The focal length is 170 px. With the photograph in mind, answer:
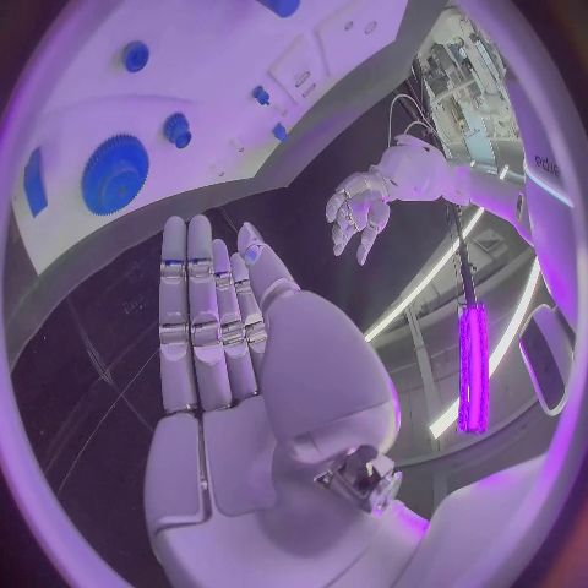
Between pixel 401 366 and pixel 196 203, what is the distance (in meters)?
3.200

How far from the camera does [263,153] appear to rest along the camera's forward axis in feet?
0.814

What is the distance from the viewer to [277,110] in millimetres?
163

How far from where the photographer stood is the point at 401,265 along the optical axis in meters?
1.114

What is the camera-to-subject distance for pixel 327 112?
0.845ft

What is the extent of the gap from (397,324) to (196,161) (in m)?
3.468

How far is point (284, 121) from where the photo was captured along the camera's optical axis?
19.8 centimetres

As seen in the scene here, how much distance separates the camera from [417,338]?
2.143 meters

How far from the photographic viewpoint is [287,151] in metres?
0.312

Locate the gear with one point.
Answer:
[116, 173]

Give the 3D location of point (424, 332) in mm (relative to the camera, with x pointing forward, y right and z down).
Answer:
(2419, 2531, 571)

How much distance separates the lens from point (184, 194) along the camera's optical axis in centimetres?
16.7

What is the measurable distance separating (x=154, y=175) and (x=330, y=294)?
1165 millimetres

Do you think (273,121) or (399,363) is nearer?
(273,121)

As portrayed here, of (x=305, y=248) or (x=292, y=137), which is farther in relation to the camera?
(x=305, y=248)

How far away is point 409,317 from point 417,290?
2.185ft

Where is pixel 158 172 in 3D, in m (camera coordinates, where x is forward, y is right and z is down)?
(0.105, -0.115, -0.087)

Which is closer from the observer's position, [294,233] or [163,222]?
[163,222]
